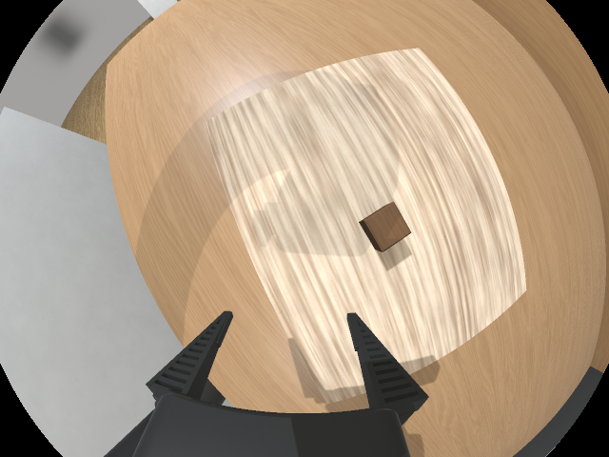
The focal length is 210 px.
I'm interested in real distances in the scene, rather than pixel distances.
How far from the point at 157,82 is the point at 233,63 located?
0.140 m

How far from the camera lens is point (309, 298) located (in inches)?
6.93

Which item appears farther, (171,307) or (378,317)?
(171,307)

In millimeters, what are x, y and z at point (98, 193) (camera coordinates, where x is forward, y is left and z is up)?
(382, 598, 101)

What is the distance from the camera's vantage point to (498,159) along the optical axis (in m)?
0.156

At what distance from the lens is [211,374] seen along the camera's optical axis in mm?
187

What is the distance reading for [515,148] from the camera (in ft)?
0.496

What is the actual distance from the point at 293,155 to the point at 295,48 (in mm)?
151

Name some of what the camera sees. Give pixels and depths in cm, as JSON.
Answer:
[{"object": "cube", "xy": [385, 227], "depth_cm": 14.3}]

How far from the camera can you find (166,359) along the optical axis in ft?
1.132

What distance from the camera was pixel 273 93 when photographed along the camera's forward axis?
0.183 metres

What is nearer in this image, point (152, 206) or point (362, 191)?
point (362, 191)

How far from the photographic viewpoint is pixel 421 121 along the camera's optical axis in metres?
0.167

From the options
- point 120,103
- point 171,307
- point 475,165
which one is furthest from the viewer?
point 120,103

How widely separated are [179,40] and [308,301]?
452mm

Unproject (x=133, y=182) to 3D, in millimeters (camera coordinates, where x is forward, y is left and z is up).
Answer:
(202, 224, 61)

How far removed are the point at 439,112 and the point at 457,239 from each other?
13.4cm

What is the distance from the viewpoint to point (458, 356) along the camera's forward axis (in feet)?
0.517
